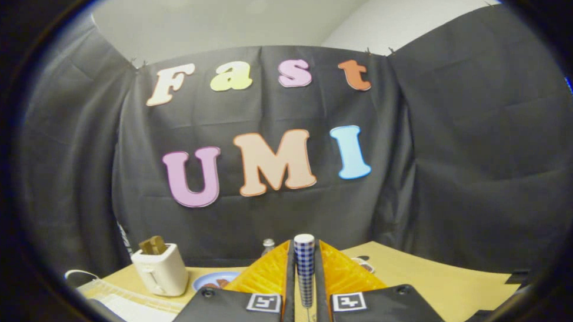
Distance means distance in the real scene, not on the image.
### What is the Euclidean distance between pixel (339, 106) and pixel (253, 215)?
0.811 m

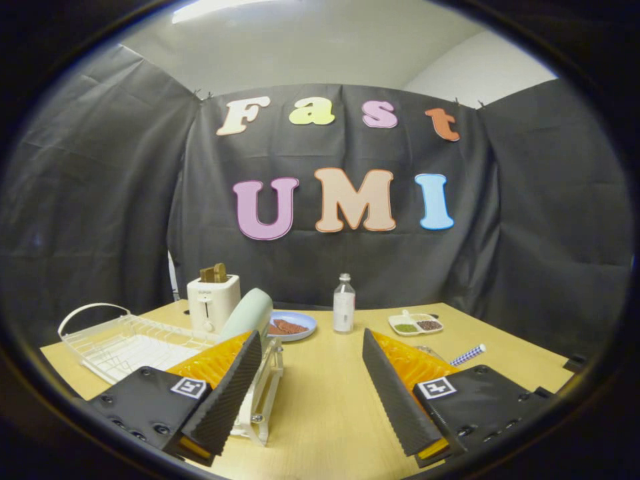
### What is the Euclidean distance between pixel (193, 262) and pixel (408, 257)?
1.001 m

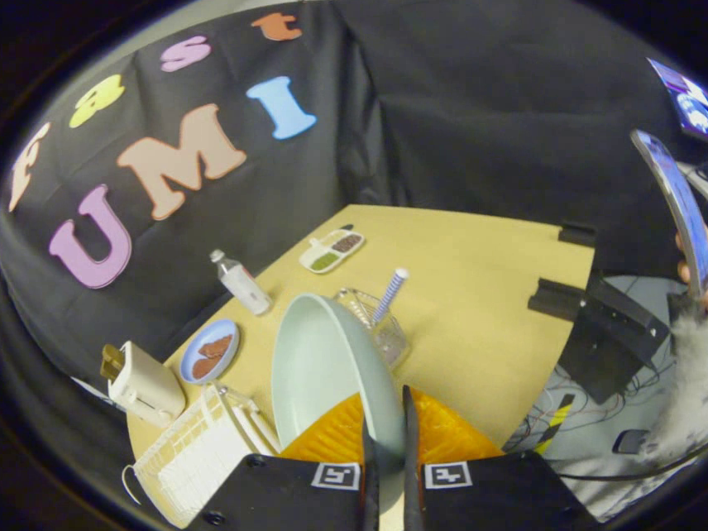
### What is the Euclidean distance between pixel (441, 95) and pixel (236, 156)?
0.754 m

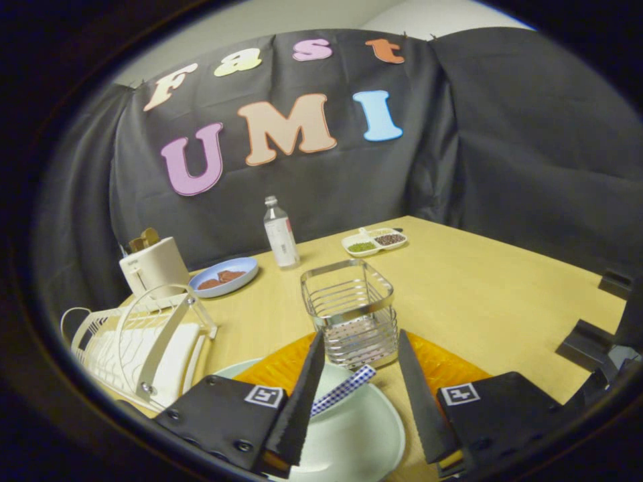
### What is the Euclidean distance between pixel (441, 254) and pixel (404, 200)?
0.521 m

